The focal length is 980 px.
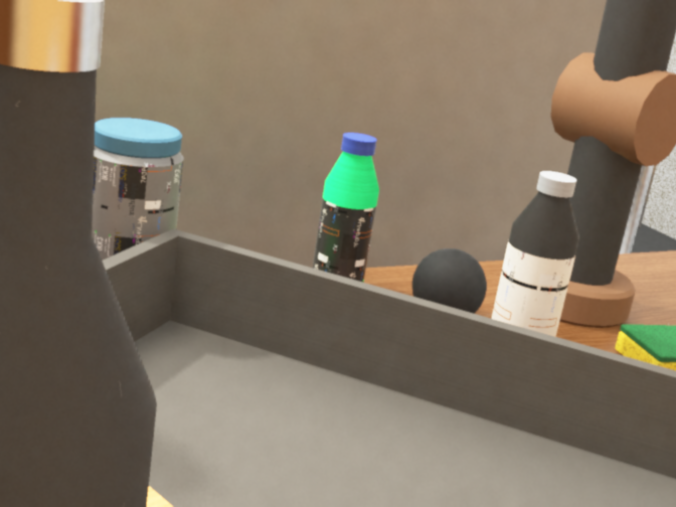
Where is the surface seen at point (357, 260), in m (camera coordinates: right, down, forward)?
(0.018, 0.006, 0.886)

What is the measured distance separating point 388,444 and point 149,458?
383 mm

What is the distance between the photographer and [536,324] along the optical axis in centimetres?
81.5

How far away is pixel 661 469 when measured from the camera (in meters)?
0.67

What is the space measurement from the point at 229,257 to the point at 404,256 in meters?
0.55

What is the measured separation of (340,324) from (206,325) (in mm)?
115

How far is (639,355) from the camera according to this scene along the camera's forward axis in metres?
0.84

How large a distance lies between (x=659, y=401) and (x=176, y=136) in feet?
1.33

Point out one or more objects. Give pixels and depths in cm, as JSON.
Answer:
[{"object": "bottle", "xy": [348, 210], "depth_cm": 86.6}, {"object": "ball", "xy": [451, 280], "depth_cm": 84.0}]

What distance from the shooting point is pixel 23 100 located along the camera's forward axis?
0.791 feet

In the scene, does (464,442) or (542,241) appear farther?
(542,241)

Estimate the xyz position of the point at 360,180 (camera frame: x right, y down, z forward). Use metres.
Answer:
(0.020, -0.064, 0.862)

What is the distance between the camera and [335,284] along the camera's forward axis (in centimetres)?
72.6

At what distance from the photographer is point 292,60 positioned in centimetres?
109.4

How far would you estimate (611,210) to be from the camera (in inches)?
35.58

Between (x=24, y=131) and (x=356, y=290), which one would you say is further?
(x=356, y=290)

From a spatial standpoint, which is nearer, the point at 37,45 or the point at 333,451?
the point at 37,45

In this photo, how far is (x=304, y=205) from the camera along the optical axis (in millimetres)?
1171
